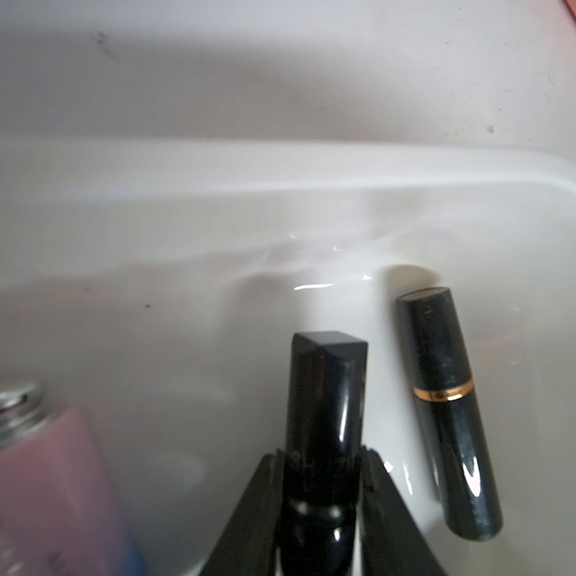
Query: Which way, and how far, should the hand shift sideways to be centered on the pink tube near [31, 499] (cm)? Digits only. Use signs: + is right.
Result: -5.7
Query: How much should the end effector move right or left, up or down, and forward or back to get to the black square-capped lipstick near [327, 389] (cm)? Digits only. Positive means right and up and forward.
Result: 0.1, 3.5, -0.8
